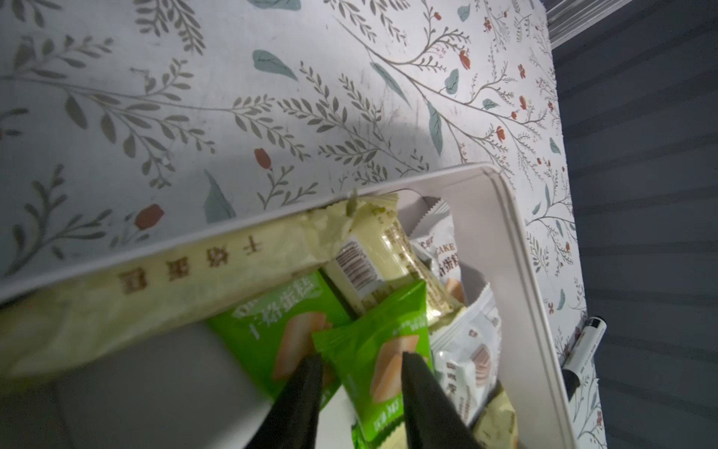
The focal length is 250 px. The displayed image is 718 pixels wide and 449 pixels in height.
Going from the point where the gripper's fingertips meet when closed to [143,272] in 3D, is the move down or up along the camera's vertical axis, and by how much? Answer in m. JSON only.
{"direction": "up", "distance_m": 0.041}

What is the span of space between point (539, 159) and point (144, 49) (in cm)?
35.5

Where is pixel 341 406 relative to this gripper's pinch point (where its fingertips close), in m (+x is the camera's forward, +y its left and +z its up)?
(0.030, 0.009, -0.035)

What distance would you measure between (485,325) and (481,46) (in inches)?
9.97

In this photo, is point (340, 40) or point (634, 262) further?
point (634, 262)

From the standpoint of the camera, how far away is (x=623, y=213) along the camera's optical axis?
1.119 feet

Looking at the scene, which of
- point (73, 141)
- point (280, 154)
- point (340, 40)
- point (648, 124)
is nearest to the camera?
point (73, 141)

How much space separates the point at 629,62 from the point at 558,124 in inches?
4.99

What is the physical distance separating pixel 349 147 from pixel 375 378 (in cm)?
11.3

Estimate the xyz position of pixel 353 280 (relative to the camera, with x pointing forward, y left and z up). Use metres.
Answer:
(0.116, 0.002, -0.024)

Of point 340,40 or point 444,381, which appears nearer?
point 444,381

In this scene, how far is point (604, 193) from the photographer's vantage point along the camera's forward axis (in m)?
0.358

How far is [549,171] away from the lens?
11.98 inches

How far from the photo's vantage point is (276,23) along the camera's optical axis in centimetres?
13.5

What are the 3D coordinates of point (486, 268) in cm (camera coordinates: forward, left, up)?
(15.9, -8.1, -2.6)

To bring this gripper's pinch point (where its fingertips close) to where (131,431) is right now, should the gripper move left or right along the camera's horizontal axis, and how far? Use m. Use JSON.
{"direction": "left", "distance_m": 0.076}

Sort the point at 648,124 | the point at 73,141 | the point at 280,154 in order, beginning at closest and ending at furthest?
the point at 73,141
the point at 280,154
the point at 648,124

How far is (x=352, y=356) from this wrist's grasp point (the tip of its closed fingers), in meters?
0.007

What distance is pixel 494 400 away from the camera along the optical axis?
148mm

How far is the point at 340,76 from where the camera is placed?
153mm

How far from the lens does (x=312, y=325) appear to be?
106 mm

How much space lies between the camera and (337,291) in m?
0.119

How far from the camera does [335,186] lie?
0.466 feet

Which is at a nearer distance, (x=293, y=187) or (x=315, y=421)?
(x=315, y=421)

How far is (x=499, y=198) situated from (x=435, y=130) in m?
0.083

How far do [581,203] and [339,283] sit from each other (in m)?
0.440

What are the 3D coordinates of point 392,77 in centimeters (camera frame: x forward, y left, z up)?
(17.8, -2.5, 9.7)
